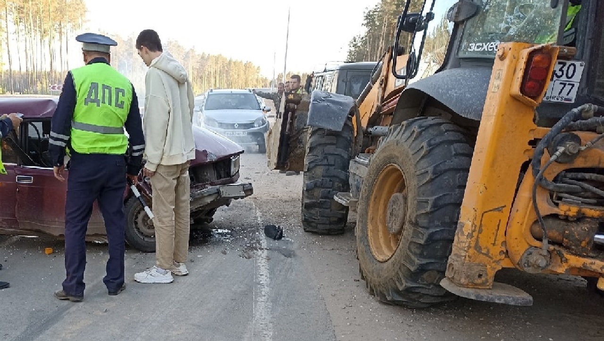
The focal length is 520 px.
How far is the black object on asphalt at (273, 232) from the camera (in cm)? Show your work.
Endpoints: (263, 231), (283, 231)
Actual size ≈ 22.6 cm
Size in the image = 283 - 263 = 20 px
Depth = focal length * actual size / size in the image = 520 * 22.6 / 20 = 587.6 cm
